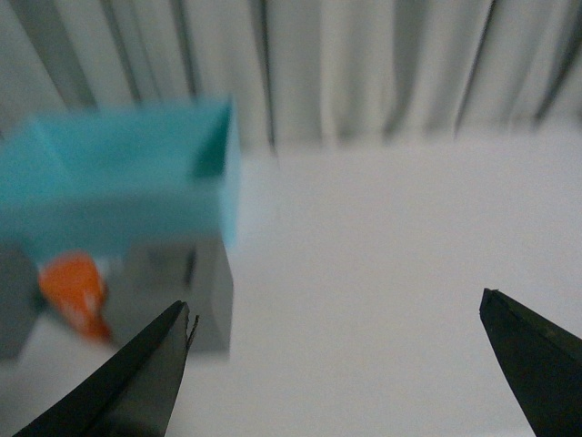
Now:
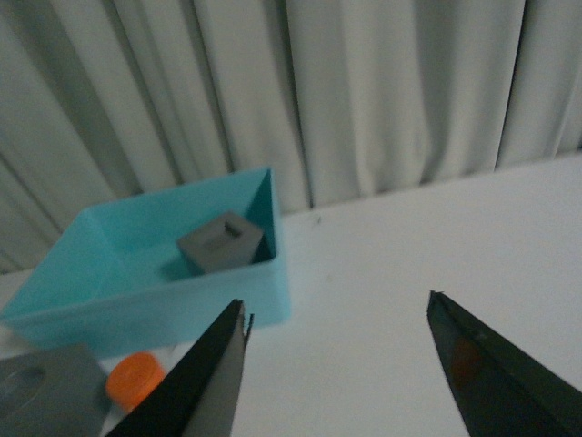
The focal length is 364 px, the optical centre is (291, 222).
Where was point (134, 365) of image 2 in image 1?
[69, 266]
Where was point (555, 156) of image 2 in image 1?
[514, 121]
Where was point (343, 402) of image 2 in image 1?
[273, 319]
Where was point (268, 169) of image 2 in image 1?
[230, 99]
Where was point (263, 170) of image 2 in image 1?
[224, 99]
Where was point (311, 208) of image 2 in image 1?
[271, 146]
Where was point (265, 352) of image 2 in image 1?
hidden
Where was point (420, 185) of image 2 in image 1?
[380, 136]
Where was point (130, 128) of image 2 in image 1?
[84, 33]
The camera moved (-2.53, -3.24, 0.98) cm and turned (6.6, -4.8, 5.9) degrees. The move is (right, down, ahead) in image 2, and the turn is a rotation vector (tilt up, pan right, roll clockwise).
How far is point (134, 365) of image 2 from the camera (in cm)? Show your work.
In image 1: (69, 266)
Lens distortion: small
With the camera's turn undone = (69, 266) rotated by (-6.6, 4.8, -5.9) degrees = (112, 327)
Disparity in y = 327 - 365 = -38 px
Pixels from centre = 327 - 222 = 105 px
Depth = (focal length × move down - pixels from centre × move ahead) / disparity = (364 × (-3.24) - 105 × 0.98) / (-38) = (-1179.36 - 102.9) / (-38) = -1282.26 / (-38) = 33.7 cm
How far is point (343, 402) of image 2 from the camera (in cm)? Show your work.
In image 1: (273, 319)
Lens distortion: small
With the camera's turn undone = (273, 319) rotated by (-6.6, 4.8, -5.9) degrees = (316, 365)
Disparity in y = 365 - 402 = -37 px
Pixels from centre = 365 - 222 = 143 px
Depth = (focal length × move down - pixels from centre × move ahead) / disparity = (364 × (-3.24) - 143 × 0.98) / (-37) = (-1179.36 - 140.14) / (-37) = -1319.5 / (-37) = 35.7 cm
